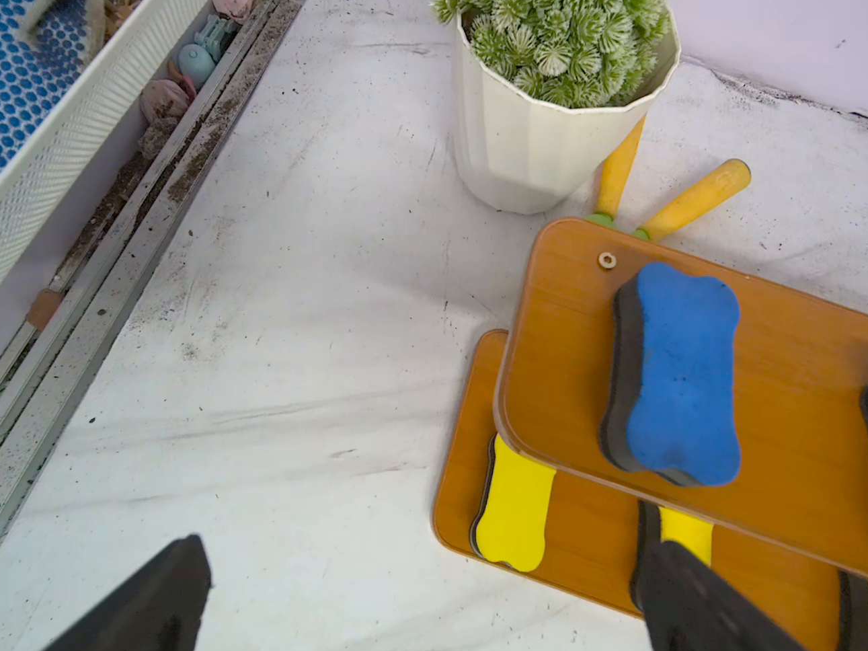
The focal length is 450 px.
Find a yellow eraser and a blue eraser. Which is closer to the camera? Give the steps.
Yellow eraser: at (519, 479), depth ≈ 26.5 cm
Blue eraser: at (667, 431), depth ≈ 14.4 cm
Comparison: 14.4 < 26.5
Closer to the camera: blue eraser
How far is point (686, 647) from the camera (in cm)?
8.3
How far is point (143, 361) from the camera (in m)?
0.298
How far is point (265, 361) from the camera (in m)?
0.305
